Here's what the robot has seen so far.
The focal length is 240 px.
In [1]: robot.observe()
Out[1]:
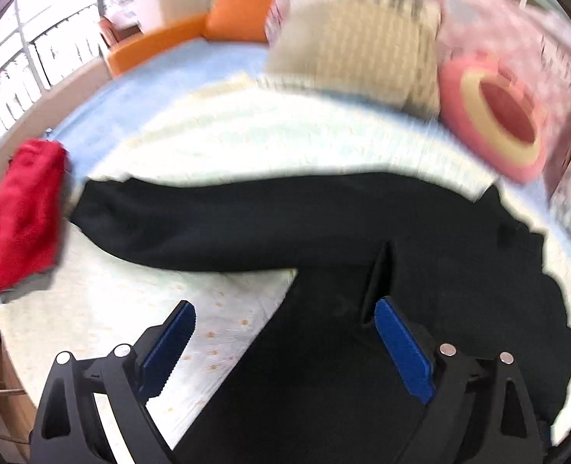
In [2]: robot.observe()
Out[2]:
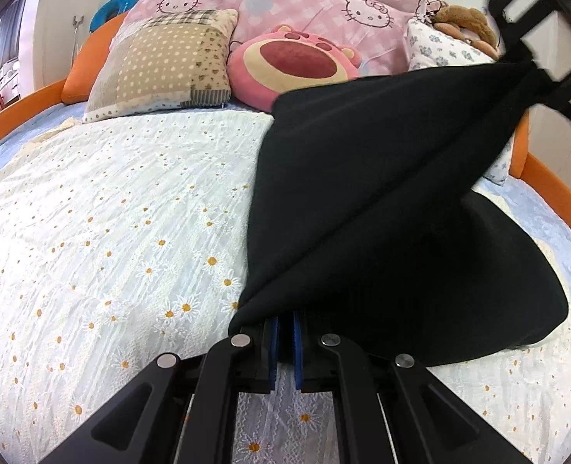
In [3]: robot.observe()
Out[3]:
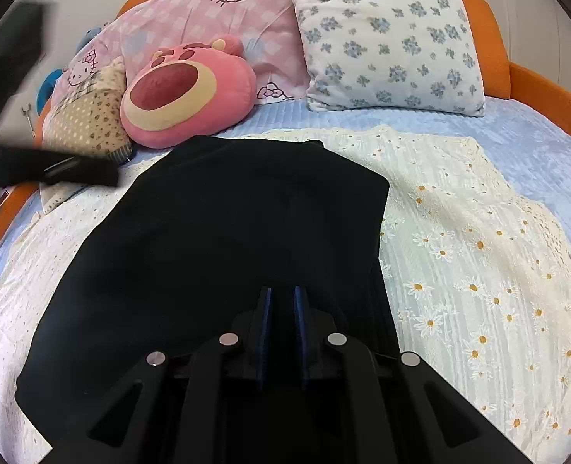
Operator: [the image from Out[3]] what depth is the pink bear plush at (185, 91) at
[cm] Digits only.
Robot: 36
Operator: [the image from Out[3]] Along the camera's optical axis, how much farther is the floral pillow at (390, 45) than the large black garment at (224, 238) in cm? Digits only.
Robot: 15
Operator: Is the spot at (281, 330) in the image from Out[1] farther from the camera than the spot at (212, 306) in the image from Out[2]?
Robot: yep
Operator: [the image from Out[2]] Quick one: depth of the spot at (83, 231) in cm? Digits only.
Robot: 14
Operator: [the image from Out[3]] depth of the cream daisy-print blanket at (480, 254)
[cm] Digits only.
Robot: 12
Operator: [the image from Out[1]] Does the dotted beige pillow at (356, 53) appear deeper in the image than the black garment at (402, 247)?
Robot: yep
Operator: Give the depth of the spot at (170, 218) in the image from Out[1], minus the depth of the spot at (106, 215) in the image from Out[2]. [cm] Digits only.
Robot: 10
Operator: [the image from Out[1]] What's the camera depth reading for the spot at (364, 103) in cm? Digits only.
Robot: 44
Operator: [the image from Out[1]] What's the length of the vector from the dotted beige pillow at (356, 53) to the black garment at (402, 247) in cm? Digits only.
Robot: 38
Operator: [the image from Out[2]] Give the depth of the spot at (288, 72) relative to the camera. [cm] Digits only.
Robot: 42
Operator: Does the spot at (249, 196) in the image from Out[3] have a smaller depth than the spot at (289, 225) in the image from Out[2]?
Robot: nope
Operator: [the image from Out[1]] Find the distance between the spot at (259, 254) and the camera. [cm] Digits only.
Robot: 23
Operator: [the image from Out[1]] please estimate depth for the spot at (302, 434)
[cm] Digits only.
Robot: 14
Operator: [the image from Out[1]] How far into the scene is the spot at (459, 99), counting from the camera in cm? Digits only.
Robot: 34
